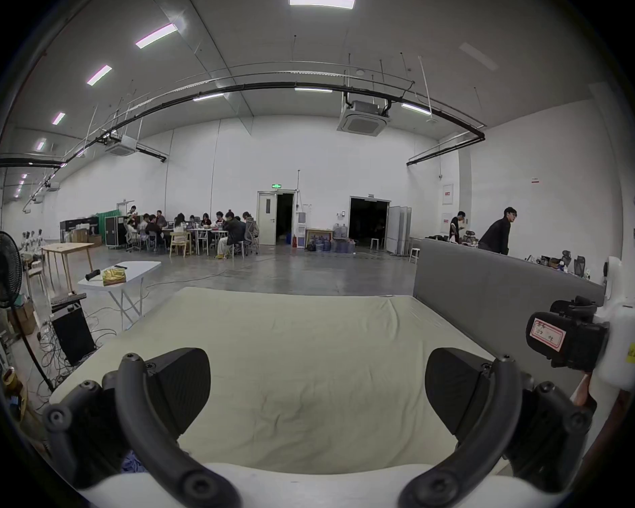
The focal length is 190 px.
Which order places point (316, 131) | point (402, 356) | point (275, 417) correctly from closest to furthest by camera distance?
1. point (275, 417)
2. point (402, 356)
3. point (316, 131)

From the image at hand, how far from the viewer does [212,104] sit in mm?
4791

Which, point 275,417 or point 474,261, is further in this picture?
point 474,261

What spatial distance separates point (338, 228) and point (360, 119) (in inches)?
158.36

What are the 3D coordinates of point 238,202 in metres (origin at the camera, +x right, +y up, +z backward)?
(-3.004, 1.973, -6.737)

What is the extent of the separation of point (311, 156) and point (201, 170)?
444.7cm

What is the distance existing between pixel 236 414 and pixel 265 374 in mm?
220

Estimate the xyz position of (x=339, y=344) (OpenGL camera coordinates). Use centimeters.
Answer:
(10.7, -44.5, -87.7)

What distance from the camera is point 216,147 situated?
623.1 centimetres

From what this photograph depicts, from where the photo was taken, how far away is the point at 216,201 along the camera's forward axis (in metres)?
6.641

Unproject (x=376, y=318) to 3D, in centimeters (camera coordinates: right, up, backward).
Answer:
(37.8, -41.1, -115.0)

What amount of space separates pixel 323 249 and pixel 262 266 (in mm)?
2747

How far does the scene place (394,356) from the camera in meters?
0.763

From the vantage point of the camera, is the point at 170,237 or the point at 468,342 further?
the point at 170,237

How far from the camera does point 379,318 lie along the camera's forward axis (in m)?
1.143

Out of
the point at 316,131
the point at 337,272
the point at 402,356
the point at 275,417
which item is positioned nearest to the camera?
the point at 275,417

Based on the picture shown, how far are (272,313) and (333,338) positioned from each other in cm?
44.1

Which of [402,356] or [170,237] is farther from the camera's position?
[170,237]

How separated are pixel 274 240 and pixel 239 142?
4.187 meters

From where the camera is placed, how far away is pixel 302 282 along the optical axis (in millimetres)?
3434

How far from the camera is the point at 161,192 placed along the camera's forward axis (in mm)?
6297

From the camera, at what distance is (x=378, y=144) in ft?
21.825

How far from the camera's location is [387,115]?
3176 millimetres
